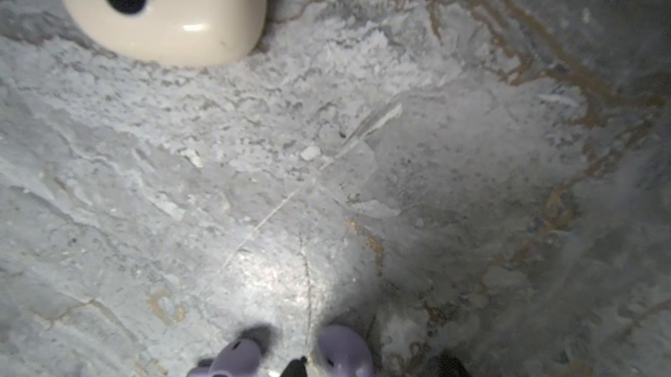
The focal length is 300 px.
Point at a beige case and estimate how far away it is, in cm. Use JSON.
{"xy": [162, 6], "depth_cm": 6.9}
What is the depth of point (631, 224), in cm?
8.3
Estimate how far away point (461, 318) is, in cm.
9.4
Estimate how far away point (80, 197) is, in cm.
10.8
